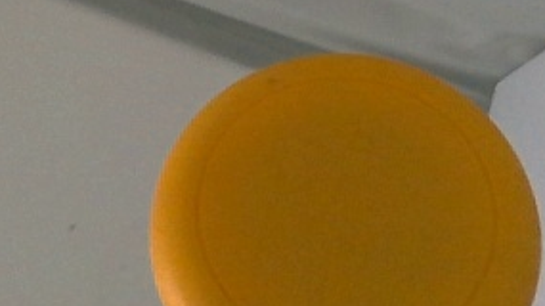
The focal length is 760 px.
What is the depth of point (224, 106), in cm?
7.7
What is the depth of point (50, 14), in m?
0.862
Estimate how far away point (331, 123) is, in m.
0.075
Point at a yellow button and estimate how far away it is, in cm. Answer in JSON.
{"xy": [345, 222], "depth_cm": 7.0}
